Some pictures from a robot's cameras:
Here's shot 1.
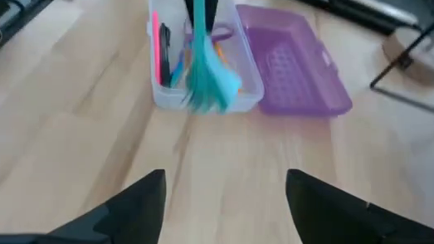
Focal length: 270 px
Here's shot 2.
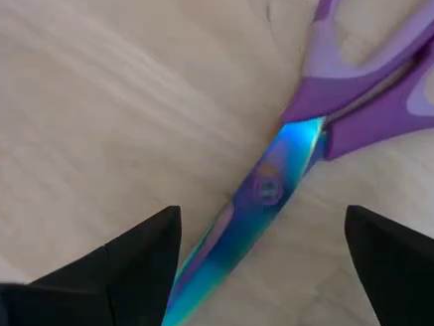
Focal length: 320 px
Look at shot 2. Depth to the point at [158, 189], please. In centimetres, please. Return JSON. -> {"estimate_cm": 11.5}
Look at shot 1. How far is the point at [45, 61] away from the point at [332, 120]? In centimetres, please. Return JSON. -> {"estimate_cm": 37.6}
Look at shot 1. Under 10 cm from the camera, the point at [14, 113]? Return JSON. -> {"estimate": false}
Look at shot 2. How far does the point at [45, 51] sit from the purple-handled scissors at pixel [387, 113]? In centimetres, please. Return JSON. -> {"estimate_cm": 12.1}
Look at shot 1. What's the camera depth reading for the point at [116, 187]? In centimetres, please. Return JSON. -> {"estimate_cm": 23.4}
